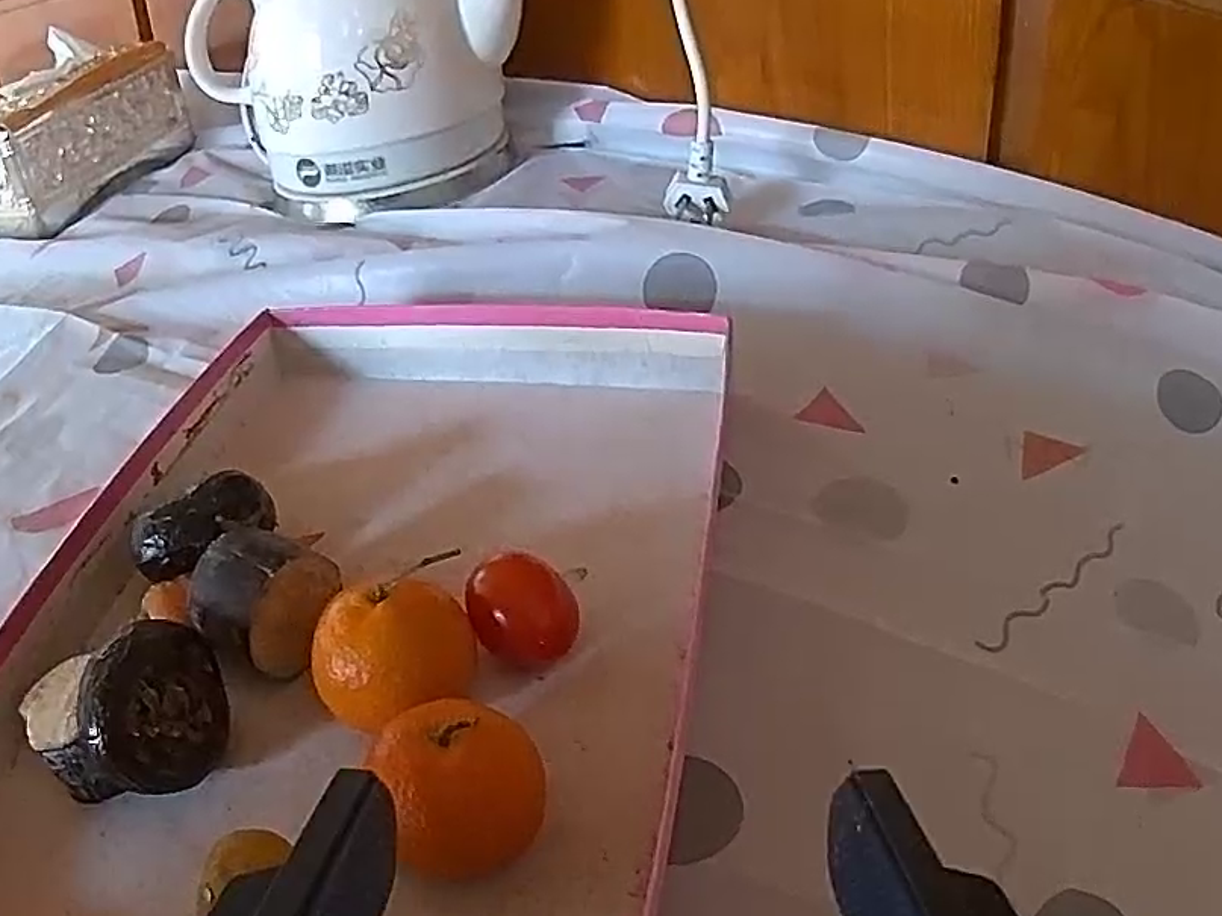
Towing the white floral kettle and the red tomato located at (521, 606) away from the lens together, is the red tomato located at (521, 606) the trailing one?
A) no
B) yes
Answer:
B
Sweeping your eyes across from the left edge, would the white floral kettle be seen before or after the midpoint?
A) after
B) before
Answer:
B
After mirroring the image left-to-right, is the white floral kettle on the left or right side?
A) left
B) right
Answer:
B
